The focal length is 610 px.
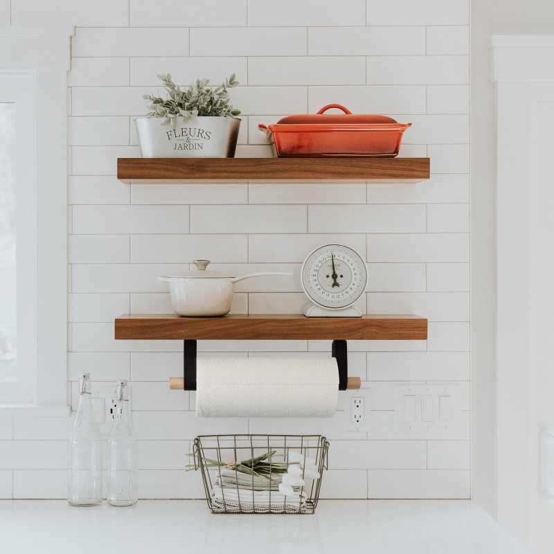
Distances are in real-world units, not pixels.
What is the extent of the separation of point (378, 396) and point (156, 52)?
42.6 inches

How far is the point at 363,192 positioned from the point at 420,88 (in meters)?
0.31

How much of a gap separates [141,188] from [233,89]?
36cm

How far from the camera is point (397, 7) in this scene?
162 cm

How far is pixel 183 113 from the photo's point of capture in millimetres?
1436

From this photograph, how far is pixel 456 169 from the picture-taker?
1623 millimetres

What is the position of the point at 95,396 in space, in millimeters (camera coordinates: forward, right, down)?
(1623, -479, 316)

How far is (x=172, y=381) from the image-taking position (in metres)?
1.51

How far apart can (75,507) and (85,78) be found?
1.11 metres

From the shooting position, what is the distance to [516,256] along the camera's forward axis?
63.6 inches

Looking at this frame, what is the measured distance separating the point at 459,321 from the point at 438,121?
1.75ft

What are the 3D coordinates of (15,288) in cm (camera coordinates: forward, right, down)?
(167, -71, 3)

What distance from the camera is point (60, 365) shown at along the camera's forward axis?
1.61m

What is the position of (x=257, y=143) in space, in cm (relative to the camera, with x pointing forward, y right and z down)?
(162, -5, -35)

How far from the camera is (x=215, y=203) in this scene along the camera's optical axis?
1.62m

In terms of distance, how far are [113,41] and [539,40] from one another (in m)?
1.11

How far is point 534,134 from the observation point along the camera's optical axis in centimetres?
166

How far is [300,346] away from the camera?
1633 mm
